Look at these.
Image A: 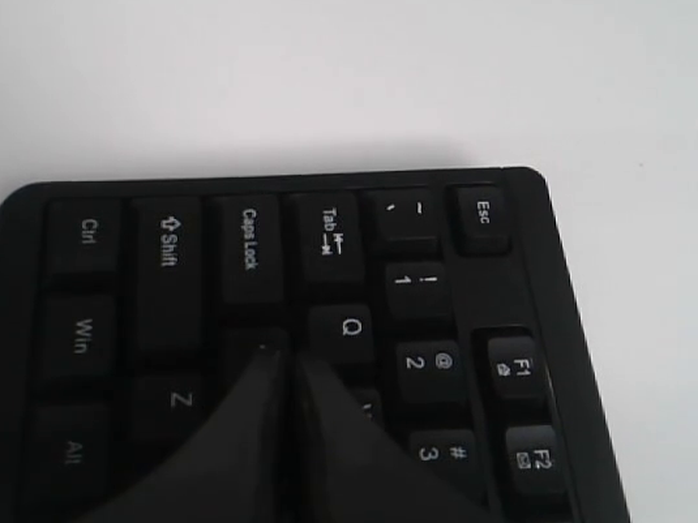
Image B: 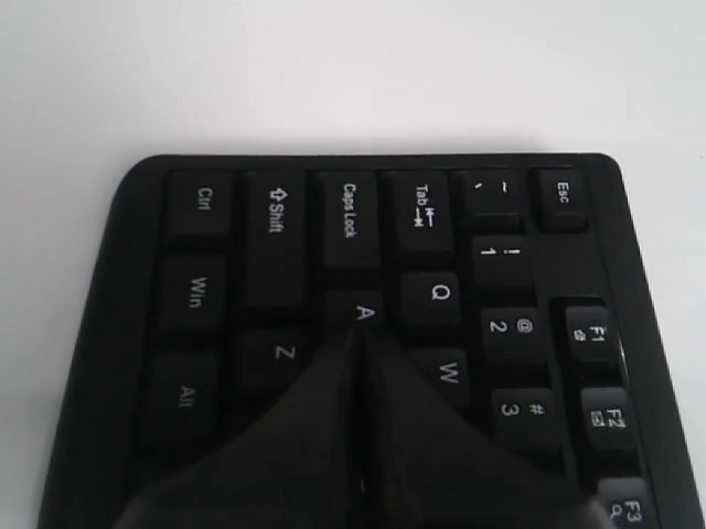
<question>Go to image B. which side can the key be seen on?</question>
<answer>Right</answer>
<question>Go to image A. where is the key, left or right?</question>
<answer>Left</answer>
